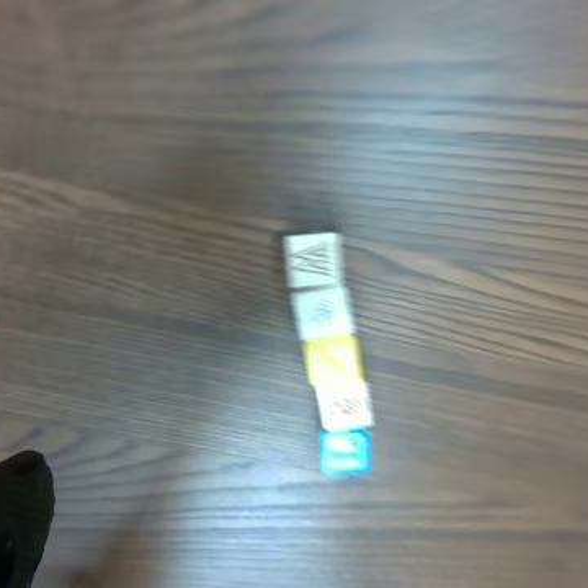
breadth of the yellow cube near (332, 353): 0.033 m
range to the yellow cube near (332, 353): 0.313 m
